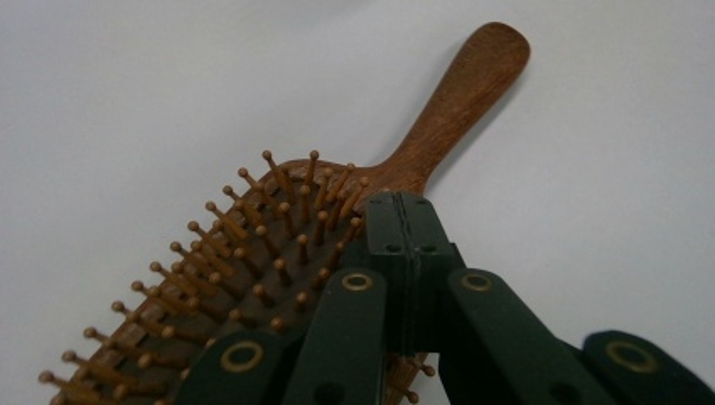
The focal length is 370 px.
farther from lens, point 122,41 or the hairbrush @ 456,108: Point 122,41.
point 412,164 z distance from camera: 13.6 cm.
range to point 602,243: 14.5 cm.
distance from point 462,313 to the hairbrush @ 456,108: 10.8 cm.
point 274,280 or point 462,313 nearer camera: Point 462,313.
